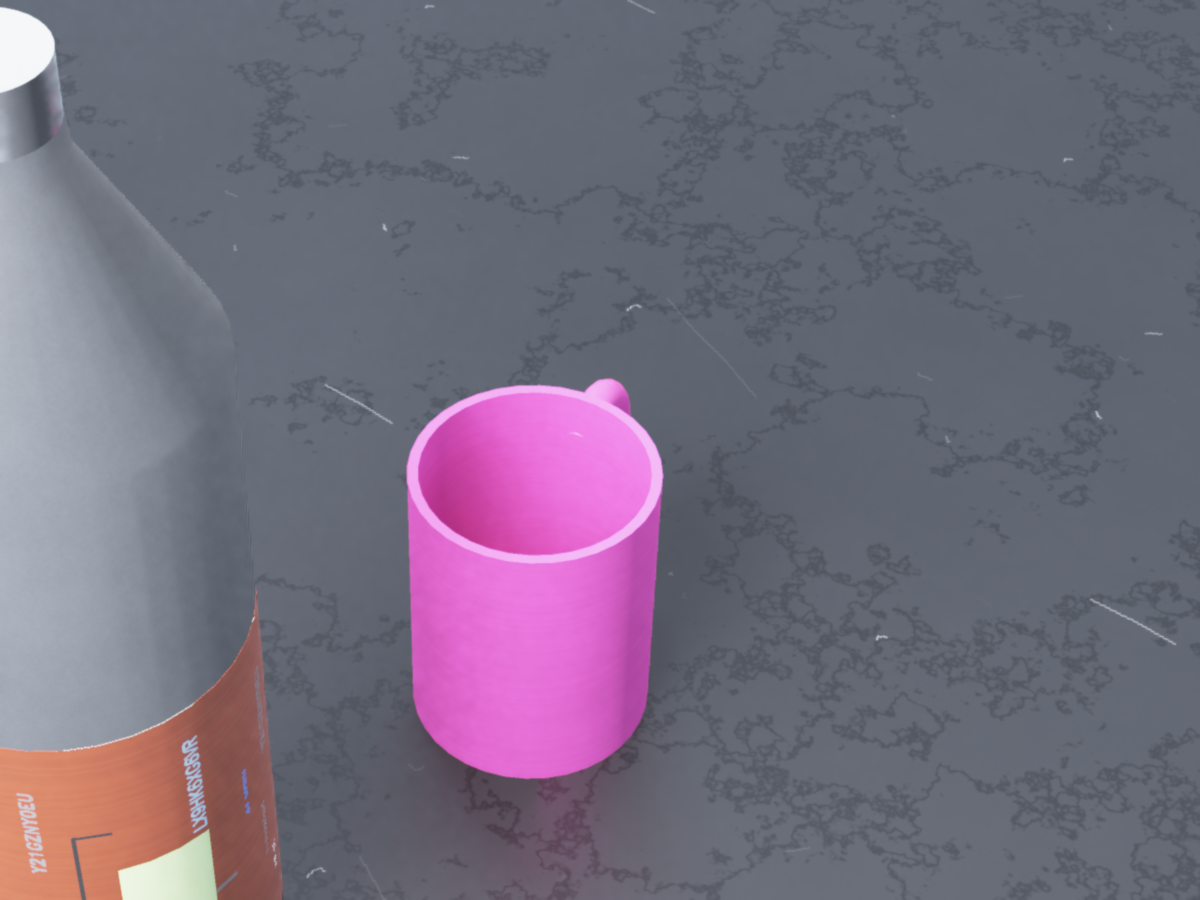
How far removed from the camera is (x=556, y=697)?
72.8cm

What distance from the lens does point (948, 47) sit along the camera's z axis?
3.409 feet

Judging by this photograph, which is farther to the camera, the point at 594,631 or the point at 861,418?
the point at 861,418

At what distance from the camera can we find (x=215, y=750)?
0.585 metres

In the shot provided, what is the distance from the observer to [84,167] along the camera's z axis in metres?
0.502

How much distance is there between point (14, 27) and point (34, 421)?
0.077 metres

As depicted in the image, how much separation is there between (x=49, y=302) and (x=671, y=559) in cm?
35.8

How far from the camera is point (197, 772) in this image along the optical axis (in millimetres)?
583

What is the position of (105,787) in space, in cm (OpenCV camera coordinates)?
(-11.2, 7.6, 56.8)

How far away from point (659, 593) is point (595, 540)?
0.046m

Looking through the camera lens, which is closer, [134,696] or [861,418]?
[134,696]

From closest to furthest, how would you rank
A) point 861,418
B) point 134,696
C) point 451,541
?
point 134,696
point 451,541
point 861,418

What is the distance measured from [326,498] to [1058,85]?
373 millimetres

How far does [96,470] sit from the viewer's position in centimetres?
50.6

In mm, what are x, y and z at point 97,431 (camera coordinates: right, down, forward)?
(-101, -4, 504)

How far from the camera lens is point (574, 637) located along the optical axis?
71.2 centimetres

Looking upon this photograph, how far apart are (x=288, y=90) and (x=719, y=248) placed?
0.193 meters

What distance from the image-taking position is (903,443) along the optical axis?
0.864m

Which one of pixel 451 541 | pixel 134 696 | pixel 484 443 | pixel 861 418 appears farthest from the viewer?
pixel 861 418

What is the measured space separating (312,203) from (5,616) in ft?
1.456

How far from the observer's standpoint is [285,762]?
754 millimetres

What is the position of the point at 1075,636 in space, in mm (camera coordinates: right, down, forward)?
(152, 60, 802)

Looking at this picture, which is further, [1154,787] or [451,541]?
[1154,787]
